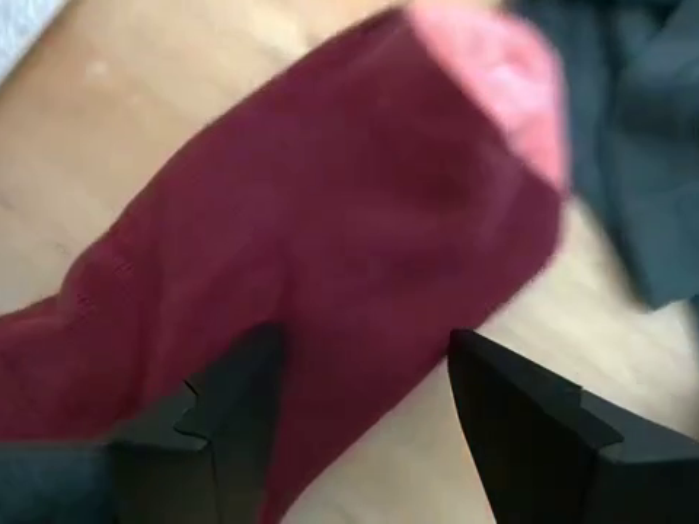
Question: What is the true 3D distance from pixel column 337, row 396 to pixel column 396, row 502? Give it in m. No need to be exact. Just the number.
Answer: 0.03

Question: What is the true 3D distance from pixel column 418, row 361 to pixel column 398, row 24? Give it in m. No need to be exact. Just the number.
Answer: 0.08

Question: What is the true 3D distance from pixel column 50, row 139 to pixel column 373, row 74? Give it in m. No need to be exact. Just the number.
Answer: 0.08

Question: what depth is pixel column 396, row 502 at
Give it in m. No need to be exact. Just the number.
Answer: 0.11

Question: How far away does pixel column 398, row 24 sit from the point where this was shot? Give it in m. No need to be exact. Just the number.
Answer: 0.11

